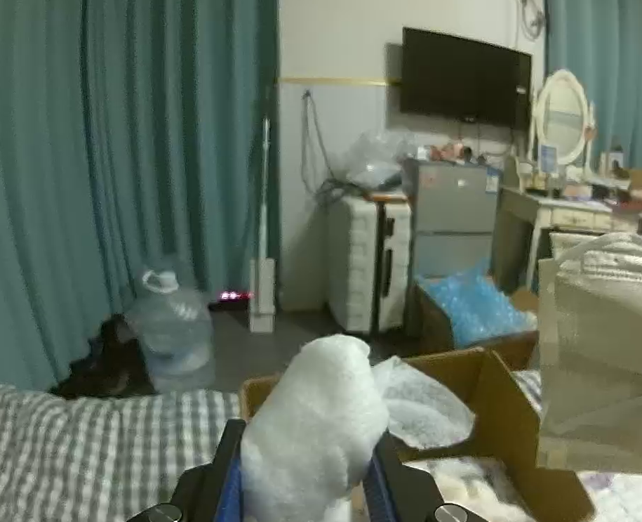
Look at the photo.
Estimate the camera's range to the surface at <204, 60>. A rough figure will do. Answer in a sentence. The surface at <204, 60> sits about 1.8 metres away.
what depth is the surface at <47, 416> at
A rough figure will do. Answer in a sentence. The camera is 0.4 metres from the surface at <47, 416>.
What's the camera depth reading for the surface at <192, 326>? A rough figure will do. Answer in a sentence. That's 1.5 metres.
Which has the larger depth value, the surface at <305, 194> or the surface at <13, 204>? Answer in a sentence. The surface at <305, 194> is the farther one.
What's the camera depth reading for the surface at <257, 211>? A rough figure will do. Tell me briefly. 2.1 metres.
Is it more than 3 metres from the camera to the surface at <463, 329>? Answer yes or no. no
